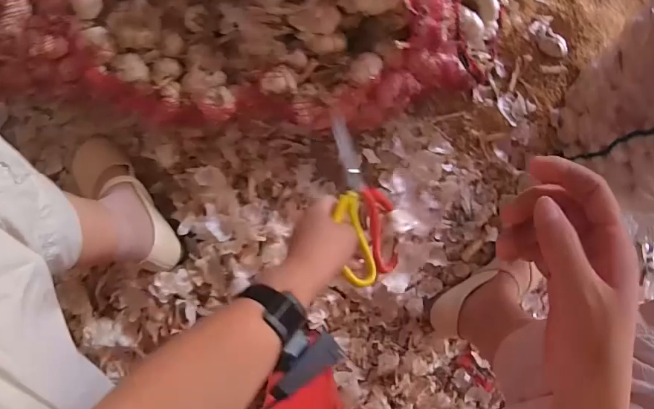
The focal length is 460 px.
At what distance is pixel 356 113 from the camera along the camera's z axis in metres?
0.605

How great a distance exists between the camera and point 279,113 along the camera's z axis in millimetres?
643

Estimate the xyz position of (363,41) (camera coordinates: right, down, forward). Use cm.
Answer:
(5.6, -21.9, 59.1)

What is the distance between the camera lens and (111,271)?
607 millimetres

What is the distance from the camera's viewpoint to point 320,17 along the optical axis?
524mm

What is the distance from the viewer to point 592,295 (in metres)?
0.197

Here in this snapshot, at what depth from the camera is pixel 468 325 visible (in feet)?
2.014

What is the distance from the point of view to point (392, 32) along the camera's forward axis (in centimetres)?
57.5

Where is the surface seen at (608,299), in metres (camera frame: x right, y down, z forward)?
(0.145, 0.040, 0.196)

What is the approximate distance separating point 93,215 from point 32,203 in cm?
13.2

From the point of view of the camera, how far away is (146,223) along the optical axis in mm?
555

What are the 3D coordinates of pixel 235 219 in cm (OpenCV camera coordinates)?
(-12.5, 2.1, 62.5)

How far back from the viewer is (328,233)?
455mm
